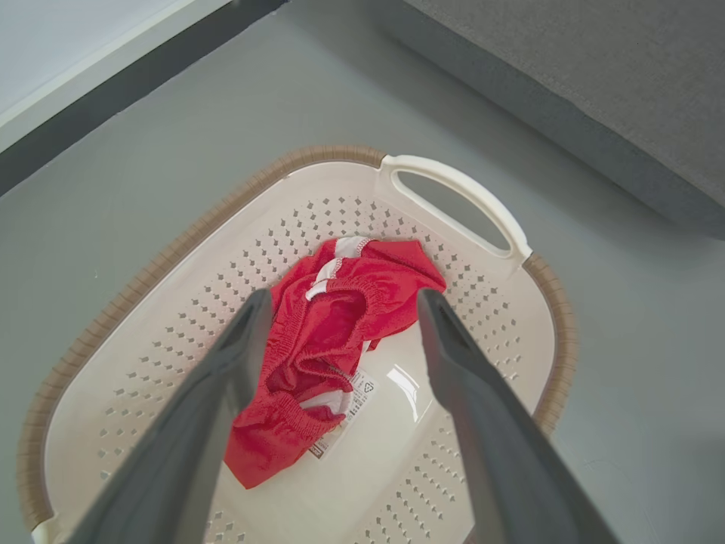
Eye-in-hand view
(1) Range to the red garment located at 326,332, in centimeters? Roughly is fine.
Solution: It's roughly 30 centimeters from the lens.
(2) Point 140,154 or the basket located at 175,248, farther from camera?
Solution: It would be point 140,154.
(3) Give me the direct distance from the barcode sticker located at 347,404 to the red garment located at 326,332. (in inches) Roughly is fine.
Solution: Best guess: 3 inches.
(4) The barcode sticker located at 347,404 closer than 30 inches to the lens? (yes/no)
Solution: Yes
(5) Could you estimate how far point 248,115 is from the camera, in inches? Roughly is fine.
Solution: Depth: 17 inches.
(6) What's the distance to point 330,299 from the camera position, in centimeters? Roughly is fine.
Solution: It's 30 centimeters away.
